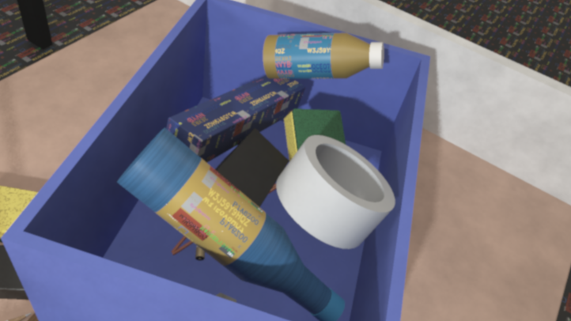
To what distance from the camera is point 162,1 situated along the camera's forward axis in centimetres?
92.5

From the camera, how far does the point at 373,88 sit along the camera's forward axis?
0.67 m

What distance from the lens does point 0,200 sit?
0.56 m

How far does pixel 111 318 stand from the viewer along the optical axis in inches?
16.61

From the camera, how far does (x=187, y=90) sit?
67.4 centimetres

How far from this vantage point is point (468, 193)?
0.72m

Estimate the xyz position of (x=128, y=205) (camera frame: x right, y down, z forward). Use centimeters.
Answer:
(-18.3, 5.2, 58.5)

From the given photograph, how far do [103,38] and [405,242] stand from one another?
2.057 feet

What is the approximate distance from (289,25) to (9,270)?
41.9 cm

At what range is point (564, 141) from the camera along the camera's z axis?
2.237 ft

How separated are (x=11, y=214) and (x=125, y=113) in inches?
7.39

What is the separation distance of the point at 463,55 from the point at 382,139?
0.519 ft

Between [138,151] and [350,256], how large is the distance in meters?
0.28

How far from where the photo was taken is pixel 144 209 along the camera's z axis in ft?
1.99

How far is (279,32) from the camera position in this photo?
64.3cm

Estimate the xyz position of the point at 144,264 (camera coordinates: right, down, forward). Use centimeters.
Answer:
(-15.7, 11.5, 55.8)

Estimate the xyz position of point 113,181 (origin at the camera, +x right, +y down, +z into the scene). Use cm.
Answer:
(-17.8, 2.2, 51.9)
